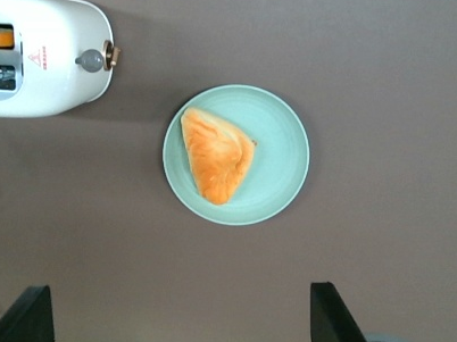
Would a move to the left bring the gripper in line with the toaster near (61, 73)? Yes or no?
yes
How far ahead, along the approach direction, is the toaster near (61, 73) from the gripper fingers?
Looks like 30 cm.
